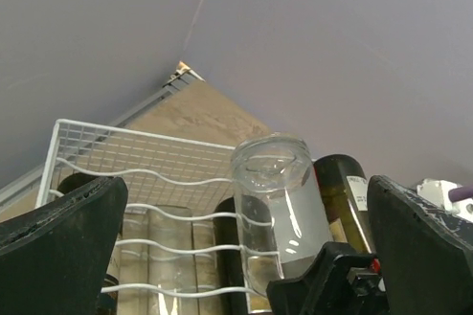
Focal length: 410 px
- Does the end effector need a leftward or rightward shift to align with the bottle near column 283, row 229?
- right
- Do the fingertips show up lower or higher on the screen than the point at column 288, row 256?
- higher
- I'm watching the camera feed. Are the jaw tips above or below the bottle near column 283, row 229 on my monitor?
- above
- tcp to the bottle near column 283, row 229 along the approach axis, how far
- approximately 4.3 inches
